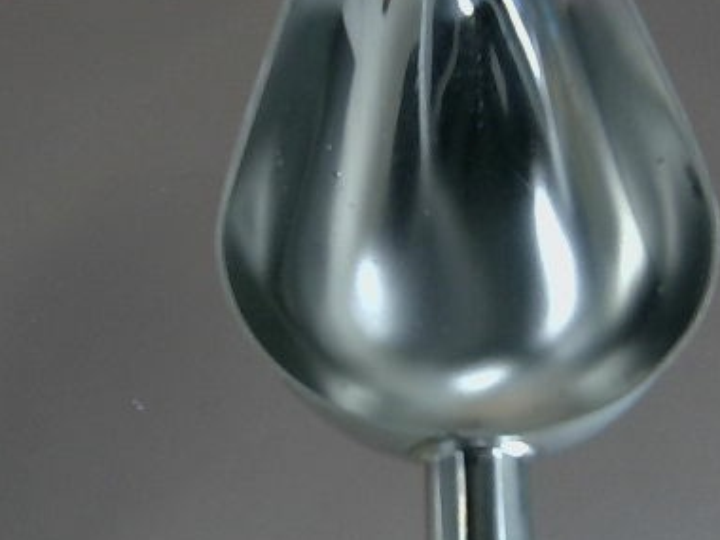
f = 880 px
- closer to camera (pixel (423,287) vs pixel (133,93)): pixel (423,287)
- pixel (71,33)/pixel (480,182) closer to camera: pixel (480,182)
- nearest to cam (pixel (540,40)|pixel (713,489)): pixel (540,40)
